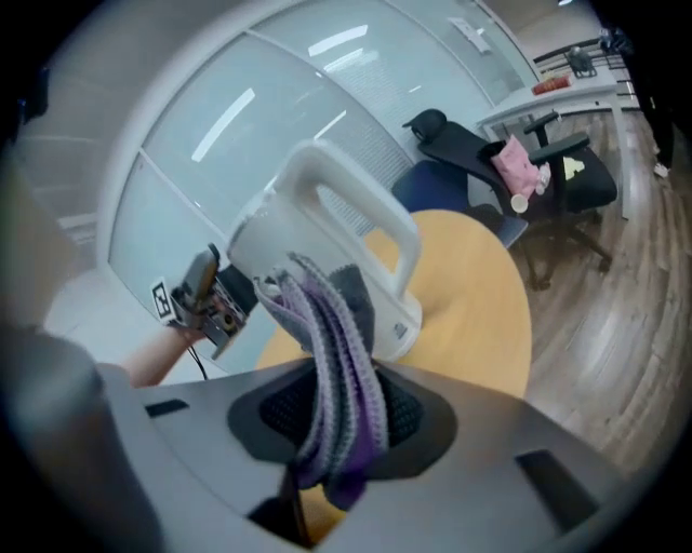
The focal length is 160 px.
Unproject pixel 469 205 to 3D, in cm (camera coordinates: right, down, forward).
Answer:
(70.3, -41.4, 76.9)

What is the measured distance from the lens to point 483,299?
17.5 centimetres

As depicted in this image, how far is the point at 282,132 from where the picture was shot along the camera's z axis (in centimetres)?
67.7

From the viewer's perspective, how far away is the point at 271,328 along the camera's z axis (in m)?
1.052

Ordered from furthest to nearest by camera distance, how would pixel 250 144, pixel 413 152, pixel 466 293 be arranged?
1. pixel 413 152
2. pixel 250 144
3. pixel 466 293

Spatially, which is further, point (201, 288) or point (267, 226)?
point (201, 288)

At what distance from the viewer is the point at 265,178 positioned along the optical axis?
0.757 meters

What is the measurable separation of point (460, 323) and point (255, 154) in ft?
3.630

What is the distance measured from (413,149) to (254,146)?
0.907 m

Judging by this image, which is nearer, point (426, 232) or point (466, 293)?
point (466, 293)

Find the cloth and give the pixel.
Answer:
[337,379]

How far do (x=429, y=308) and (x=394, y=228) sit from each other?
0.162 meters

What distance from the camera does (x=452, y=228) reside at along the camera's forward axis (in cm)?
31.8

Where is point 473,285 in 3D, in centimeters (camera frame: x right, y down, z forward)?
(17.9, 1.2, 20.0)

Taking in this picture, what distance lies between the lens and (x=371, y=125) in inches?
28.35

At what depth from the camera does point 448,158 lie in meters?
0.583

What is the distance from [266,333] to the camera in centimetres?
105.9

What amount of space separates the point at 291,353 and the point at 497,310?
0.581m
